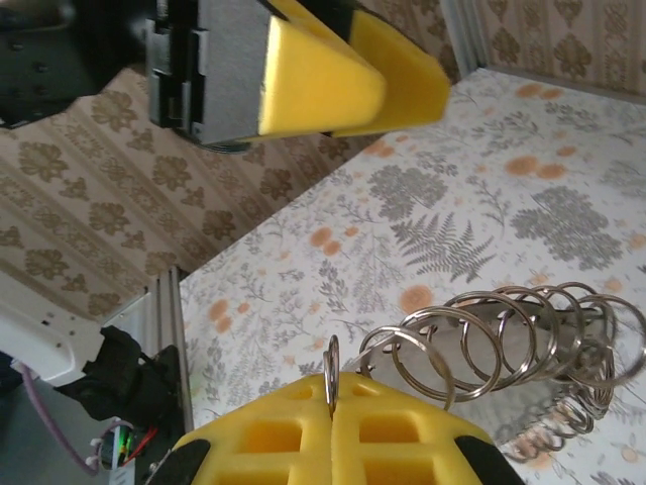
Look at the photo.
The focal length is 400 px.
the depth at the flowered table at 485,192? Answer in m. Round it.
0.53 m.
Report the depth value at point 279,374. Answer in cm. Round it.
49 cm.
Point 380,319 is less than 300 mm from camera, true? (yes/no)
No.
